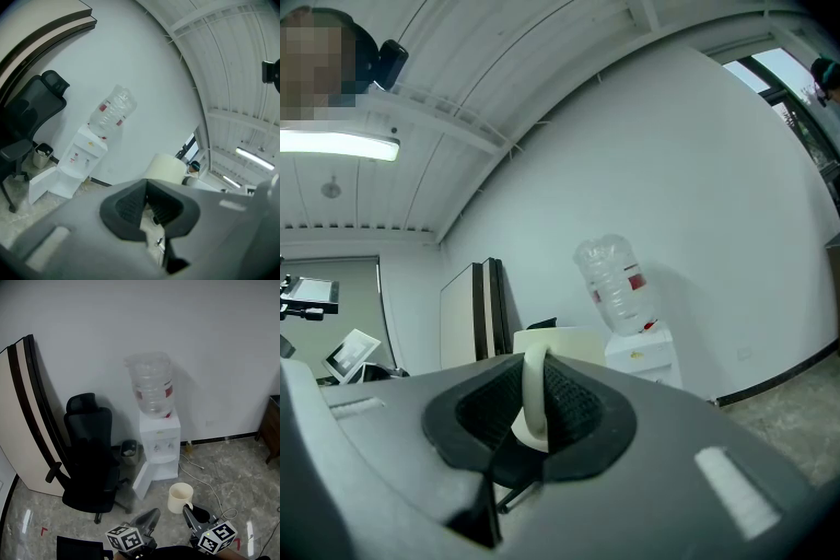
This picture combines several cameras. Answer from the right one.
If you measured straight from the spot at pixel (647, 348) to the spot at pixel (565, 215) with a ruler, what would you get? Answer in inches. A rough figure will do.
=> About 40 inches
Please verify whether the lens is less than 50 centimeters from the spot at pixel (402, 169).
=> No
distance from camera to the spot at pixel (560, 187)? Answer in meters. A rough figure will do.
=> About 1.20 meters
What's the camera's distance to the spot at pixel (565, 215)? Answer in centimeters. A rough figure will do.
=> About 120 centimeters
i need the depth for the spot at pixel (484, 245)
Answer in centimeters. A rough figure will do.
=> About 169 centimeters
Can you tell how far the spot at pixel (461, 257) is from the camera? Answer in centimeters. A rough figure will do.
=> About 197 centimeters
